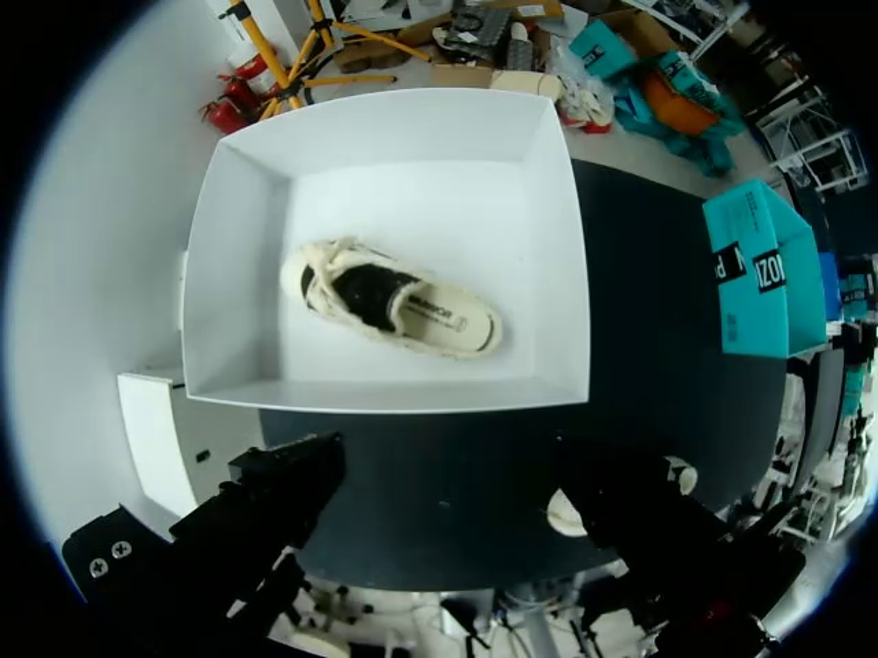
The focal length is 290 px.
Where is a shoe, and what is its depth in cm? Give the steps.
Location: (354, 287)
Endpoints: (375, 338), (408, 267)
Apparent span = √((408 − 375)² + (338 − 267)²) = 78 px
Real span ≈ 7.6 cm
Depth = focal length × real span / apparent span = 290 × 7.6 / 78 = 28.3 cm
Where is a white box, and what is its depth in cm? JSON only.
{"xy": [449, 178], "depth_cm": 33.9}
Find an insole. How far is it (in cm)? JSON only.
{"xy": [441, 315], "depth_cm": 31.3}
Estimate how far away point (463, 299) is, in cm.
31.0
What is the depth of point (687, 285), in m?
0.348
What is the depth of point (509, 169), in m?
0.340
